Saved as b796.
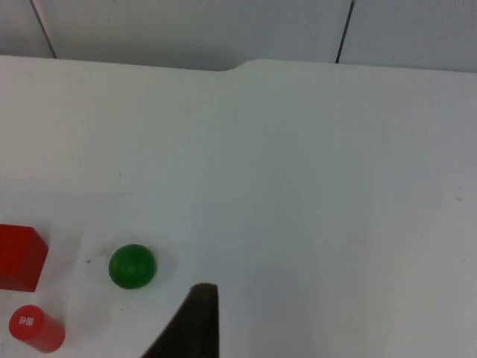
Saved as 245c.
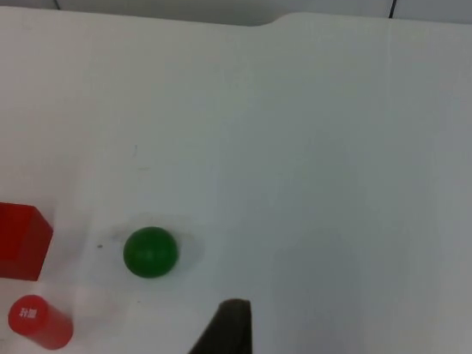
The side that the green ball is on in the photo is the left.
